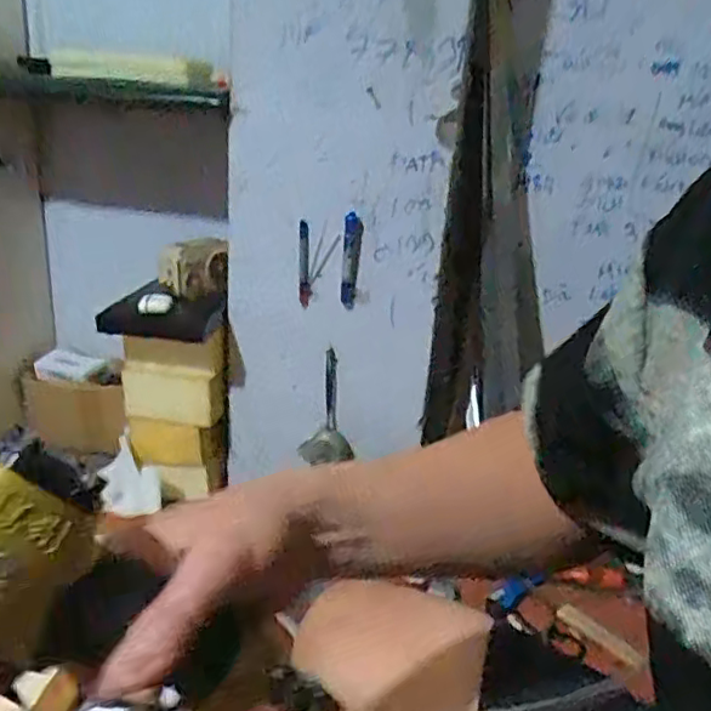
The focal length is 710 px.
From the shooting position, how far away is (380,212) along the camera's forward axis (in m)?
1.06

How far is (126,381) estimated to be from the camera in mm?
1073

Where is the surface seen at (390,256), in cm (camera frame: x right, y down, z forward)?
(5.2, -15.0, 107.3)

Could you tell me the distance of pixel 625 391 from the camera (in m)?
0.33

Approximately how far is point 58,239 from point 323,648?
98.7 cm

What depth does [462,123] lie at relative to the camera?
111.6 cm

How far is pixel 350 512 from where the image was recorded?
14.73 inches

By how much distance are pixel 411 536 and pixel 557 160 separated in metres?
1.04

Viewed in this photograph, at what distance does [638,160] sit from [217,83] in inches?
30.91

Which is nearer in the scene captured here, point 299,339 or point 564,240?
point 299,339

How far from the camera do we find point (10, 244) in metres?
1.22

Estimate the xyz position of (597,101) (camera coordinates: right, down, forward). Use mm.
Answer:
(428, -450, 1251)

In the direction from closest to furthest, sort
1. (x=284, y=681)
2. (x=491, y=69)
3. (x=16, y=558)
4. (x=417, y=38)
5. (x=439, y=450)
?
(x=16, y=558) → (x=284, y=681) → (x=439, y=450) → (x=417, y=38) → (x=491, y=69)

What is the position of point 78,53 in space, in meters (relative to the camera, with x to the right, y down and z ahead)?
(-0.379, -0.413, 0.968)

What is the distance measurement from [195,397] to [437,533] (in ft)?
2.56

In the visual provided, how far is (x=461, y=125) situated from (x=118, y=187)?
2.035 ft

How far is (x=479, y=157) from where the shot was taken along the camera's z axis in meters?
1.19

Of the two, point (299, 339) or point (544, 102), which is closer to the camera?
point (299, 339)

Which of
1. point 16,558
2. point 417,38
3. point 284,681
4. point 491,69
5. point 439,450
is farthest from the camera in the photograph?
point 491,69

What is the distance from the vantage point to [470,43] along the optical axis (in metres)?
1.12

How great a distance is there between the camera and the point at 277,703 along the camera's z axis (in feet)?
1.17

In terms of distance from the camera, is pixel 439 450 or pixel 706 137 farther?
pixel 706 137

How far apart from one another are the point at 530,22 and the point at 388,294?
636mm
